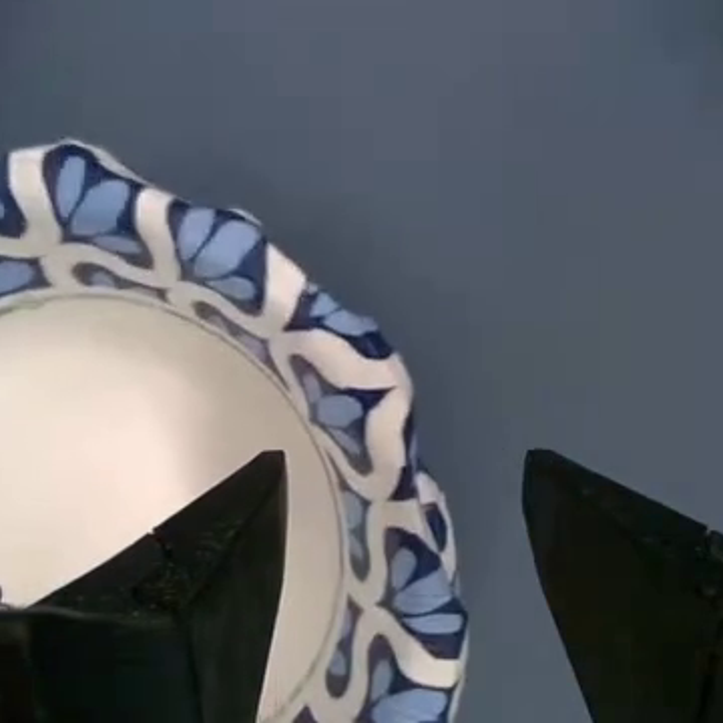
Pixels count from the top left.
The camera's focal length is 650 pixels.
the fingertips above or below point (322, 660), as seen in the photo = above
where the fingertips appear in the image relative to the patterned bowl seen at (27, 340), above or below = below
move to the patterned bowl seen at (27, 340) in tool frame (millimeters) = 98 left, 2 up, 73 forward
